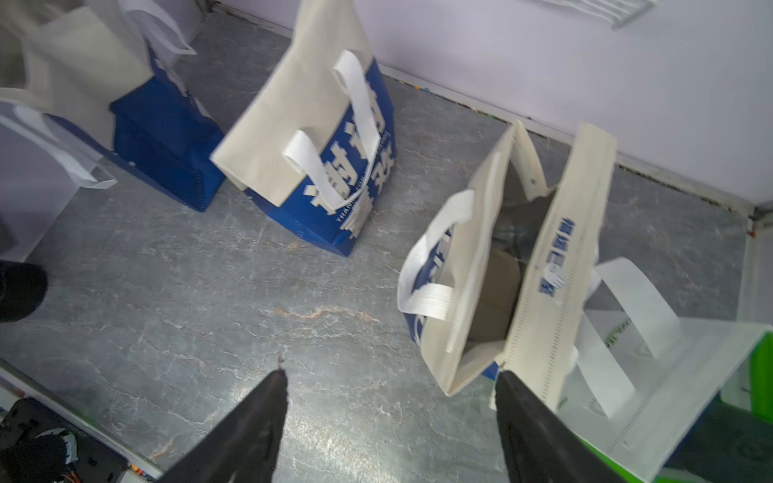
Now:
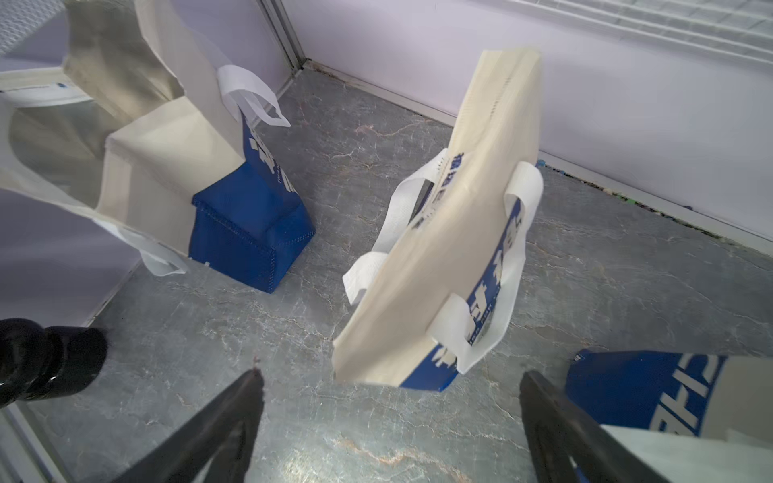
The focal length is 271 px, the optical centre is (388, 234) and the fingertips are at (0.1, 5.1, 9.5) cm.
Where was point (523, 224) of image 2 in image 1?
[356, 98]
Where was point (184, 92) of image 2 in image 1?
[87, 4]
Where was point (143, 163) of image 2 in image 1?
[60, 66]
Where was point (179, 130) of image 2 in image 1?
[86, 37]
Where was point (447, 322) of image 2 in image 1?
[294, 146]
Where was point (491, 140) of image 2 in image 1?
[307, 27]
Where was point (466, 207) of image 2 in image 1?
[291, 68]
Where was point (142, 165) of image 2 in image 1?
[59, 68]
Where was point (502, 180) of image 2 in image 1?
[329, 61]
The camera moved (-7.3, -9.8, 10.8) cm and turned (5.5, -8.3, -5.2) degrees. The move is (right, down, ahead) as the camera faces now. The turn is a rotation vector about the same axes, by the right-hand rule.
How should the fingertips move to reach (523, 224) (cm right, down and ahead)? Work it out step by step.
Same point in image 1: (356, 98)
Lens distortion: small
With the camera's turn undone = (356, 98) rotated by (-5.5, 8.3, 5.2) degrees = (407, 129)
Shift in x = 407 - 523 = -116 px
Pixels from centre = 407 - 388 = 19 px
Depth = (focal length · move right - pixels from centre · move ahead) / shift = (271 · (-7.3) - 19 · 10.8) / (-116) = (-1978.3 - 205.2) / (-116) = -2183.5 / (-116) = 18.8 cm
Right of the camera = (x - centre x) · depth / focal length = (523 - 388) · 18.8 / 271 = 9.4 cm
Down from the camera = (y - centre y) · depth / focal length = (224 - 234) · 18.8 / 271 = -0.7 cm
Offset = (right, down, depth) - fingertips = (9.4, -0.7, 18.8) - (0.1, 5.1, 9.5) = (9.3, -5.8, 9.3) cm
Between the fingers? no
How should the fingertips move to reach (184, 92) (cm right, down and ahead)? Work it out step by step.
Same point in image 1: (87, 4)
Lens distortion: small, but non-square pixels can throw off triangulation
Depth by eye ≈ 19.3 cm
Right of the camera ≈ -14.5 cm
Down from the camera ≈ -9.4 cm
Offset = (right, down, depth) - fingertips = (-14.5, -9.4, 19.3) - (0.1, 5.1, 9.5) = (-14.6, -14.5, 9.8) cm
Between the fingers? no
